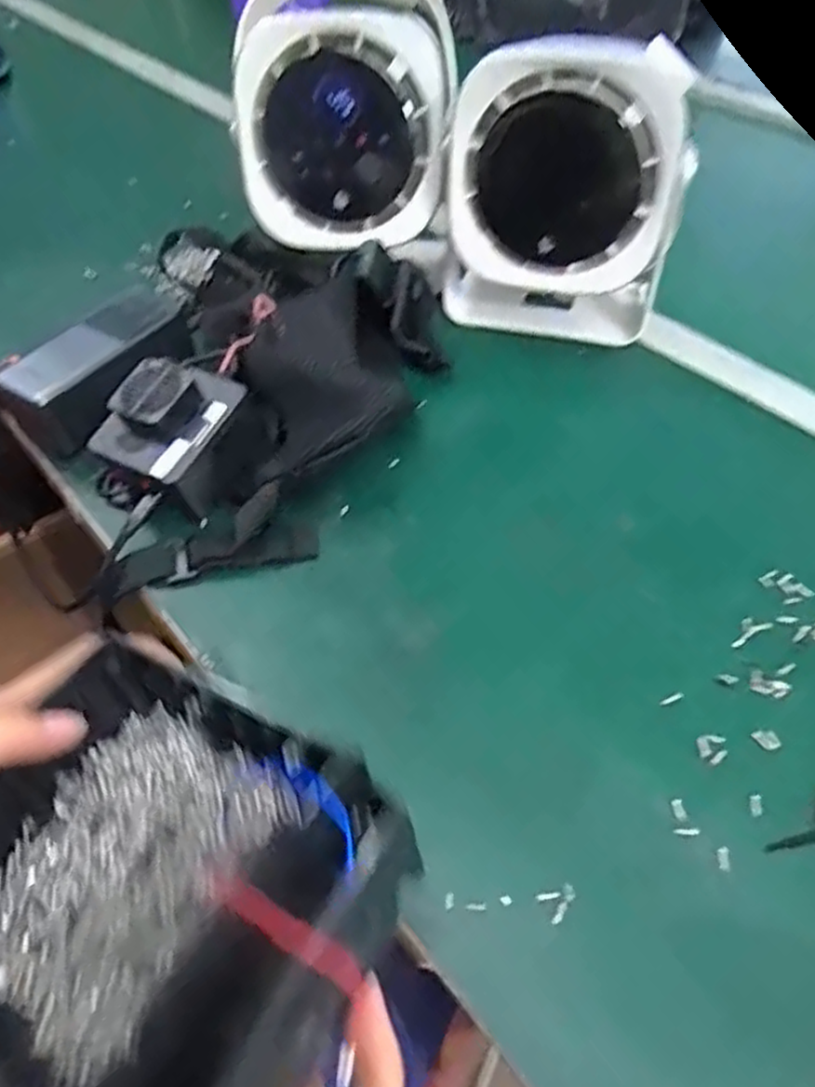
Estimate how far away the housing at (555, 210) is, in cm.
49.4
